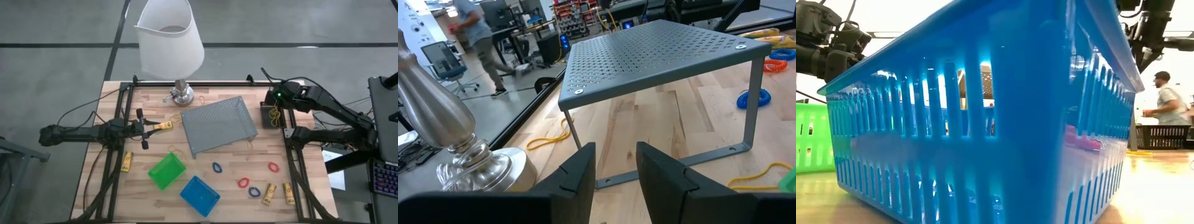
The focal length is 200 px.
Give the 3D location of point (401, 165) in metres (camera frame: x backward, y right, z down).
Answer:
(-2.409, -2.381, 0.628)

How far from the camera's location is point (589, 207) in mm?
83

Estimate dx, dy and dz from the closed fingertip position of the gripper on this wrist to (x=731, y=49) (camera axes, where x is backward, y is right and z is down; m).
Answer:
(-0.093, 0.125, -0.084)

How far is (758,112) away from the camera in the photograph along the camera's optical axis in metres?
0.315

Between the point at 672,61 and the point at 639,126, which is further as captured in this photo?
the point at 639,126

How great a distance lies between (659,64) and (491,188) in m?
0.263

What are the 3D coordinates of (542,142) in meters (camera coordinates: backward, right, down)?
(-0.402, -0.112, 0.057)

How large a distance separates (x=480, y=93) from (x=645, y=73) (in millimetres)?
4614

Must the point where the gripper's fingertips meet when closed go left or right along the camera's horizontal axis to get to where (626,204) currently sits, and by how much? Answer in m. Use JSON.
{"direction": "right", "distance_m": 0.024}

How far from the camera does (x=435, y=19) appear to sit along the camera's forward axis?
403.0 cm

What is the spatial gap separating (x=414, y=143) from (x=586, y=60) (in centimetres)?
356.7

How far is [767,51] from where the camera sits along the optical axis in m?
0.198

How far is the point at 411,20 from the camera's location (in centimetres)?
365.8

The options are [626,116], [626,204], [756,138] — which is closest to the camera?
[626,204]

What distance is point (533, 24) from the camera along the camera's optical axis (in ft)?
14.317

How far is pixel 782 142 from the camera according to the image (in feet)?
0.840

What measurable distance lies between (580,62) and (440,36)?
204.36 inches

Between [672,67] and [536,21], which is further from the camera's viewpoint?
[536,21]

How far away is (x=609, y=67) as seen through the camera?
248mm

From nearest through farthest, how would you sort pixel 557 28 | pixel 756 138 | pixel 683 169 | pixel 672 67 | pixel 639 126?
pixel 683 169, pixel 672 67, pixel 756 138, pixel 639 126, pixel 557 28

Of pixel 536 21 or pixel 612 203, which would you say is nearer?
pixel 612 203

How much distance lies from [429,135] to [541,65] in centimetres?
452.3

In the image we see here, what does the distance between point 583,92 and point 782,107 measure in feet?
1.044

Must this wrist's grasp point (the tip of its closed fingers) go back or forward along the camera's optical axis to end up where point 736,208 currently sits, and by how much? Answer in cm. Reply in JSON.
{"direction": "back", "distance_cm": 6.9}

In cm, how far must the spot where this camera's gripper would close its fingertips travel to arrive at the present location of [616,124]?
28.0

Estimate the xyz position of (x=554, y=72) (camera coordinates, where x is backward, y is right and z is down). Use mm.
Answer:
(-3982, -890, -816)

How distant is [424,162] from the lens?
236.1cm
